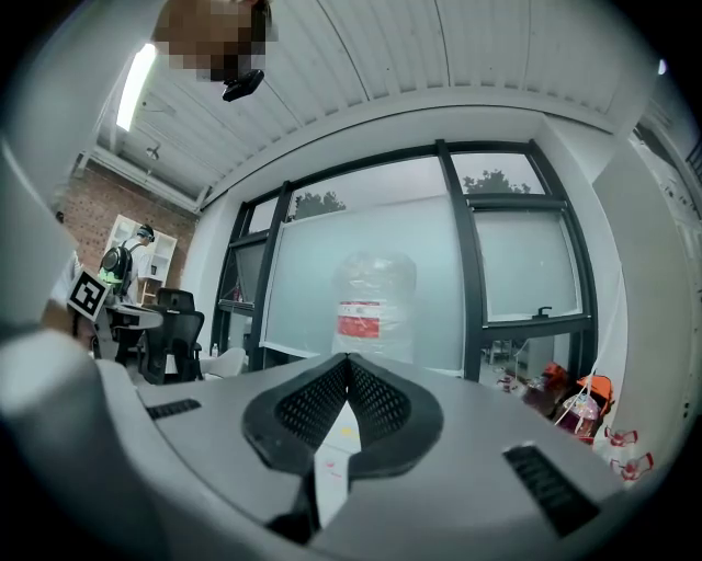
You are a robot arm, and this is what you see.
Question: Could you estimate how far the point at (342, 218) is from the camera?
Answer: 53.0 inches

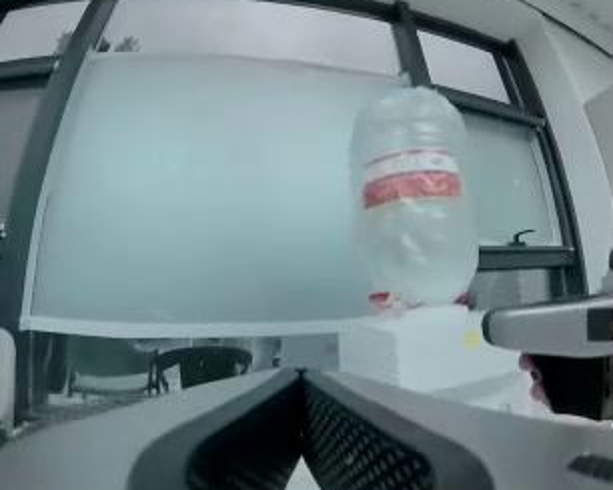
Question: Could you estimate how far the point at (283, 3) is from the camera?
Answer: 54.3 inches

